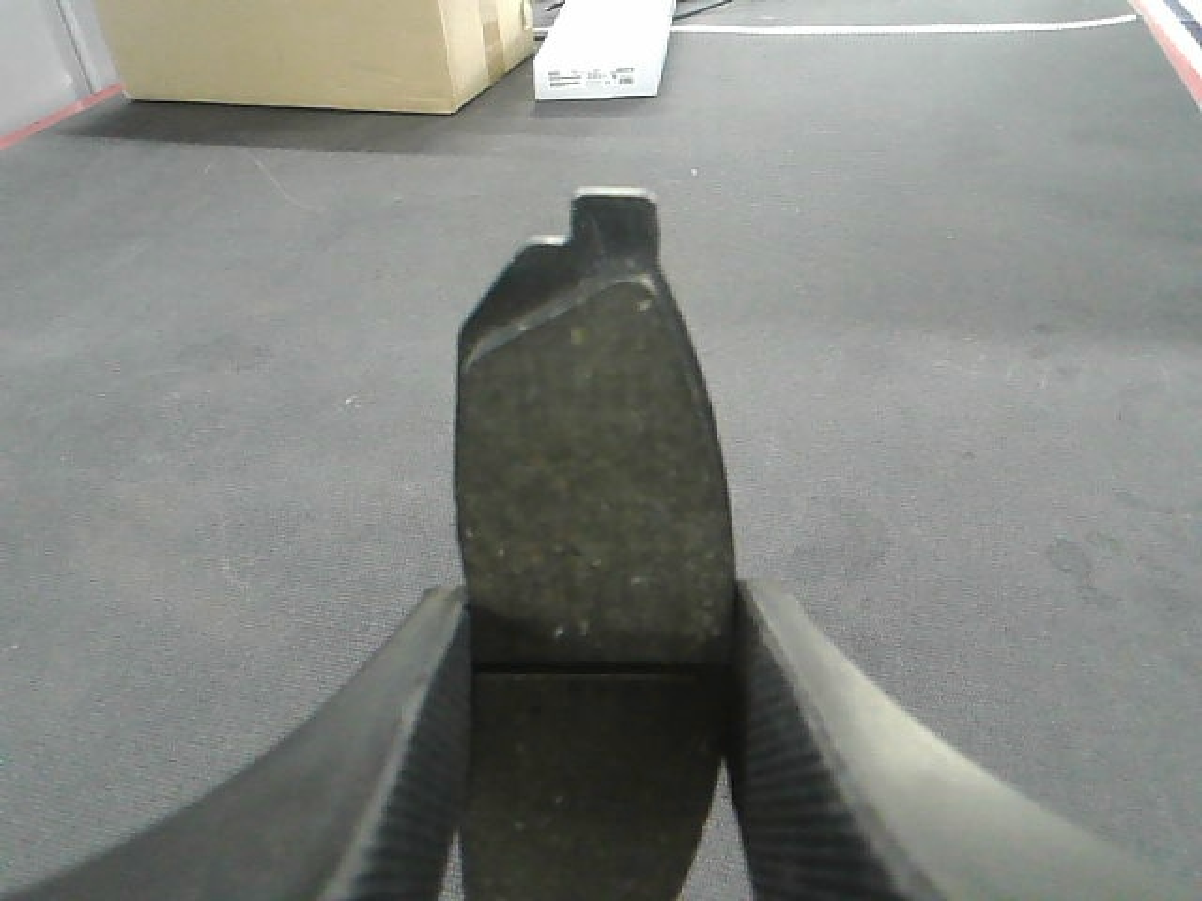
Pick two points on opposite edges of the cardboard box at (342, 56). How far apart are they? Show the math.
Physical span: about 50.1 cm
Opposite edges: (113, 56), (524, 56)
Span in the image = 524 - 113 = 411 px
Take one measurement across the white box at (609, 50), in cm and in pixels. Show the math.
Physical span: about 14.5 cm
Opposite edges: (539, 50), (665, 50)
Span in the image = 665 - 539 = 126 px
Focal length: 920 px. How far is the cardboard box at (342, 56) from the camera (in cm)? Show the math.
Depth = focal length * physical span / span in the image = 920 * 50.1 / 411 = 112.1 cm
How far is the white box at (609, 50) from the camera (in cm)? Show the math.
Depth = focal length * physical span / span in the image = 920 * 14.5 / 126 = 105.9 cm
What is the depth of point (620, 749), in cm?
12.0
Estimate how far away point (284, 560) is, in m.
0.485
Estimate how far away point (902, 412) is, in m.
0.548
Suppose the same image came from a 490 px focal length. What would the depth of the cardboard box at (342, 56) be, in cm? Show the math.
Depth = focal length * physical span / span in the image = 490 * 50.1 / 411 = 59.7 cm
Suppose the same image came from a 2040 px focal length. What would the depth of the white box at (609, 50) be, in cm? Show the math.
Depth = focal length * physical span / span in the image = 2040 * 14.5 / 126 = 234.8 cm
